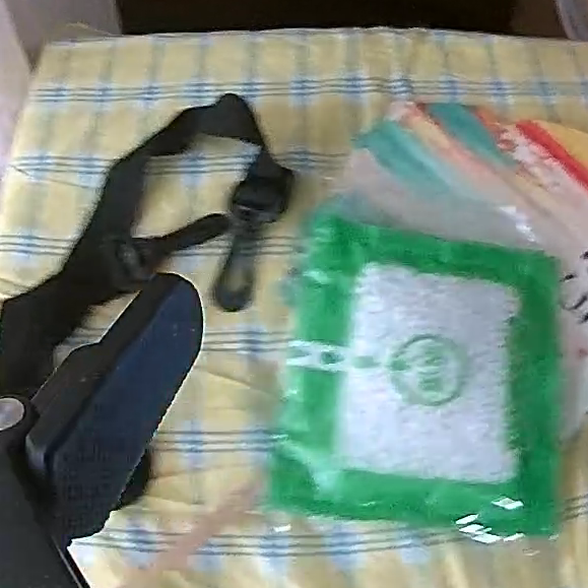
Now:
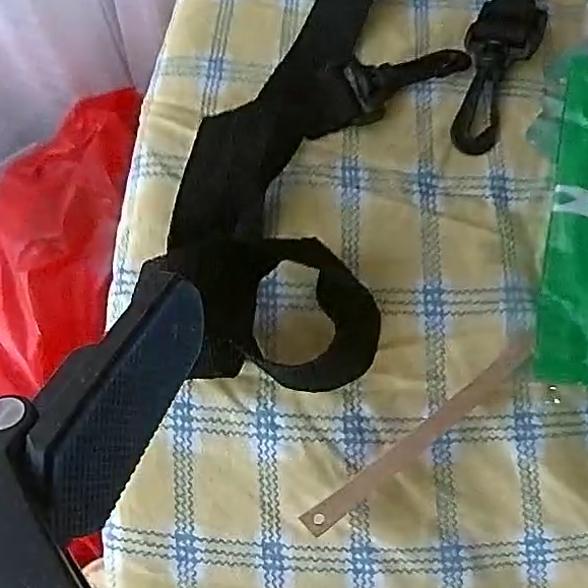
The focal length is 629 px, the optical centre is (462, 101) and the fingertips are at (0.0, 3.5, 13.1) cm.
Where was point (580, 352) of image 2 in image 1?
[309, 489]
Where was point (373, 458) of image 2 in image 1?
[151, 562]
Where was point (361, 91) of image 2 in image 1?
[131, 264]
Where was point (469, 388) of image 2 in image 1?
[219, 512]
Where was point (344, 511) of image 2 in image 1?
out of view
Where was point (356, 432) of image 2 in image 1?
[140, 542]
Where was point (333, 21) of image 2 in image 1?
[117, 196]
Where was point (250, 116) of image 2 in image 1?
[41, 295]
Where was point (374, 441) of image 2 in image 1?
[154, 549]
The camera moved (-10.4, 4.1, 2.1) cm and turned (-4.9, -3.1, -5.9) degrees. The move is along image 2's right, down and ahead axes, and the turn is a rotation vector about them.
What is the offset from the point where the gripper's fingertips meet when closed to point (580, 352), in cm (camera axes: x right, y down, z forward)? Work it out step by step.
Match in image 1: (309, 489)
Lens distortion: too large to triangulate
Depth ≈ 20.3 cm
Right of the camera ≈ 4.1 cm
Down from the camera ≈ 8.7 cm
From the fingertips = (right, down, depth) - fingertips = (4.1, 8.7, 20.3) - (0.0, 3.5, 13.1) = (4.1, 5.2, 7.2) cm
Would the fingertips close on that exact spot? no
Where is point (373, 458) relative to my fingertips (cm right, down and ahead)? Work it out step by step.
Match in image 1: (151, 562)
Lens distortion: too large to triangulate
Depth ≈ 18.2 cm
Right of the camera ≈ -2.9 cm
Down from the camera ≈ 11.8 cm
From the fingertips = (right, down, depth) - fingertips = (-2.9, 11.8, 18.2) - (0.0, 3.5, 13.1) = (-2.9, 8.3, 5.1) cm
Would the fingertips close on that exact spot? no
